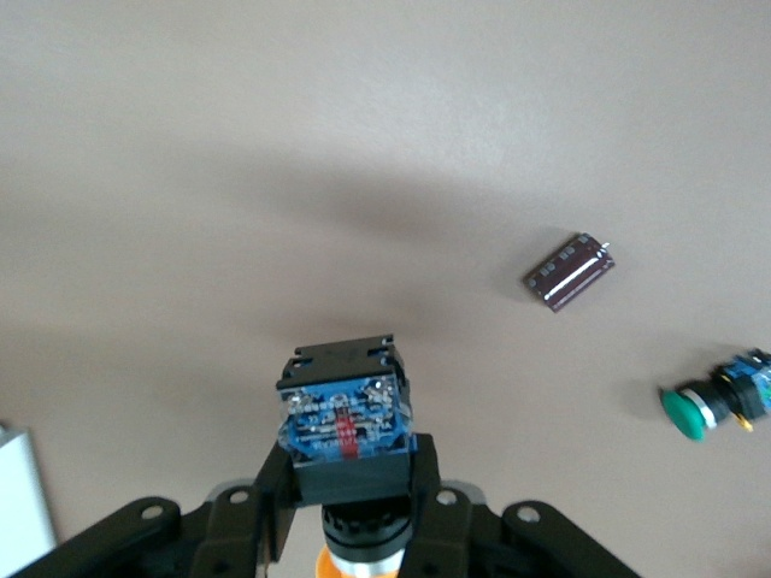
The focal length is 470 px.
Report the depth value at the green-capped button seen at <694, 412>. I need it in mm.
About 329 mm.
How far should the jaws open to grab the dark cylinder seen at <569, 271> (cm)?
Around 3.1 cm, I'd say.
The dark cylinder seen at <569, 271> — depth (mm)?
Its depth is about 307 mm.
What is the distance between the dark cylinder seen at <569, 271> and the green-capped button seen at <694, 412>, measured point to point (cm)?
I get 14.2 cm.
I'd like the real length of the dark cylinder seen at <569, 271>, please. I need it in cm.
Estimated 5.5 cm.
